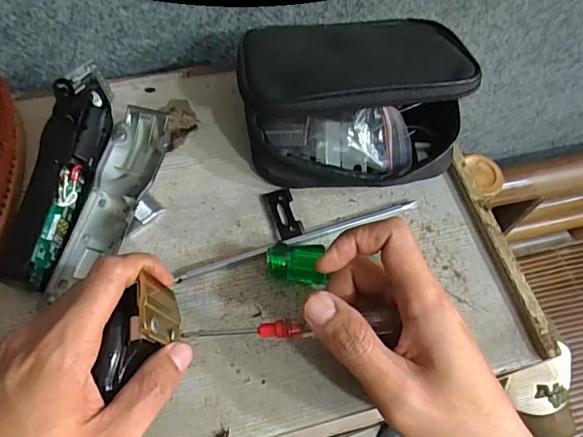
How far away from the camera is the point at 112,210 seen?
0.34 m

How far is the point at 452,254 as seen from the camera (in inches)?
13.62

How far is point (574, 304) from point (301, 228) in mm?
884

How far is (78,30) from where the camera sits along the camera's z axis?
0.39 meters

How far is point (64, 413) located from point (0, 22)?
1.025 ft

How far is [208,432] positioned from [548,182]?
2.085 feet

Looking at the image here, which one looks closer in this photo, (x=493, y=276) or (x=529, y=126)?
(x=493, y=276)

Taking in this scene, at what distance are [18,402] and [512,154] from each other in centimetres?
77.7

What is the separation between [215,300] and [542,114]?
59.9cm

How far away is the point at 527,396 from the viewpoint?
31.51 inches

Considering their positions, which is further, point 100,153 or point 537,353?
point 100,153

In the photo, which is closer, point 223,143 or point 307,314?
point 307,314

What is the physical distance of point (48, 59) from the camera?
0.41 metres

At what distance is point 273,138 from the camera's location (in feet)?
1.19

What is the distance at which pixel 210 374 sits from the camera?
0.30 m

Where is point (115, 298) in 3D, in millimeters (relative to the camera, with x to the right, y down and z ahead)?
(-92, 42, 245)

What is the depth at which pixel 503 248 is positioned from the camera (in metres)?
0.34

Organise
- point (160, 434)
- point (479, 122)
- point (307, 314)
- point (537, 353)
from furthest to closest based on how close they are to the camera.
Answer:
point (479, 122)
point (537, 353)
point (160, 434)
point (307, 314)

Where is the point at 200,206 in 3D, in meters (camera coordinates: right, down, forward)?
(-0.068, -0.009, 0.353)

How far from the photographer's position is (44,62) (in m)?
0.41

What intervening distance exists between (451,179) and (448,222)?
1.47 inches

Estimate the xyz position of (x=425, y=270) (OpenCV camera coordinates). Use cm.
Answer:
(7.1, 2.8, 24.8)

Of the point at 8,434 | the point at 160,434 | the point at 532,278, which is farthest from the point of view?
the point at 532,278
